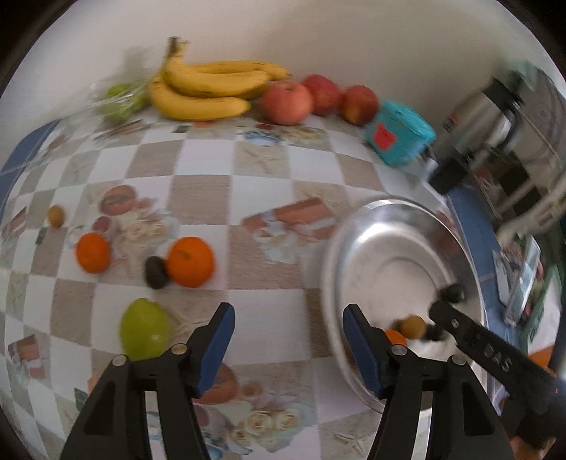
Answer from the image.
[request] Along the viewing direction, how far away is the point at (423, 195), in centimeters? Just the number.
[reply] 27.2
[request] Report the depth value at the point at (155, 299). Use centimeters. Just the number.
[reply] 15.5
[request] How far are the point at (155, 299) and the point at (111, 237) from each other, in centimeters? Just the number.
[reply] 8.5
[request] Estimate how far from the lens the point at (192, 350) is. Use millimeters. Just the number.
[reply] 73
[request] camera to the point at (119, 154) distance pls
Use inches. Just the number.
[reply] 8.0
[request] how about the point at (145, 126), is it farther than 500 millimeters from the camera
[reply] no
